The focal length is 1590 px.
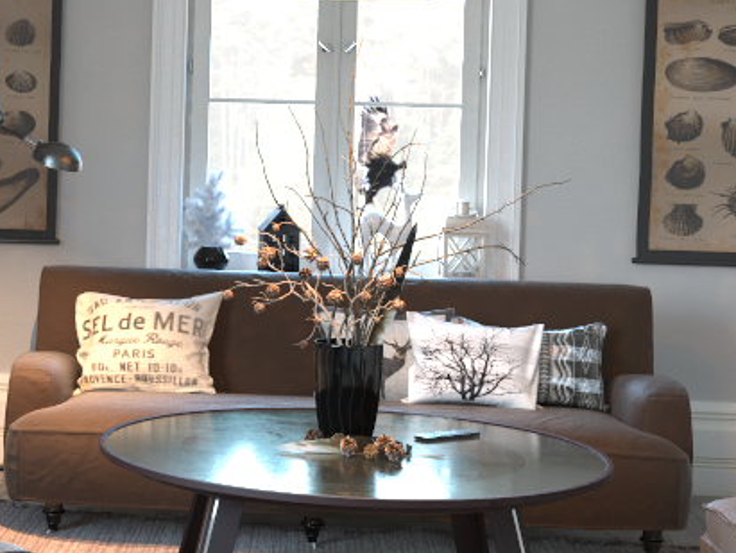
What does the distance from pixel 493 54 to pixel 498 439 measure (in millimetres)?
2208

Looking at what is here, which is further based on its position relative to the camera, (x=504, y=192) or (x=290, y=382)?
(x=504, y=192)

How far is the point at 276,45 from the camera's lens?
244 inches

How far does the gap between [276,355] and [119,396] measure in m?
0.67

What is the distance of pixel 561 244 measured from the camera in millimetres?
6253

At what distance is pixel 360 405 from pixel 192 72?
249 cm

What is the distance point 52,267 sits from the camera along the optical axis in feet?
18.5

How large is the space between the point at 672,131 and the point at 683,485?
1.68m

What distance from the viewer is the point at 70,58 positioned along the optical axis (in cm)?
612

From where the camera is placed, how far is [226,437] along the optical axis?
13.8 ft

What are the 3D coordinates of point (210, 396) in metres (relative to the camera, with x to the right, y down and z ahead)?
(-0.52, 0.40, 5.26)

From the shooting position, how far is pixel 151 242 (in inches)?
242

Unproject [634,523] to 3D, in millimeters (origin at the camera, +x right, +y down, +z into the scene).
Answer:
(791, 740, 4986)

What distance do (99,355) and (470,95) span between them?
185 centimetres

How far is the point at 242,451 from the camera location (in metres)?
4.01

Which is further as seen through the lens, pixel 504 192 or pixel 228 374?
pixel 504 192

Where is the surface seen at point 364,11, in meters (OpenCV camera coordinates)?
(-0.01, -1.03, 6.20)

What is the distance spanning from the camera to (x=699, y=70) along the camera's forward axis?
619 cm

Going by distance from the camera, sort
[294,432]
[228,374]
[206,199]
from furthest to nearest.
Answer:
[206,199] → [228,374] → [294,432]

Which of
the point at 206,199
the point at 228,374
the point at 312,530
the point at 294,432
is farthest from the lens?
the point at 206,199

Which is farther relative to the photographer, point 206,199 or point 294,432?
point 206,199

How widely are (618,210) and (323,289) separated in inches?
51.5

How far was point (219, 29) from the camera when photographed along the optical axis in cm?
618
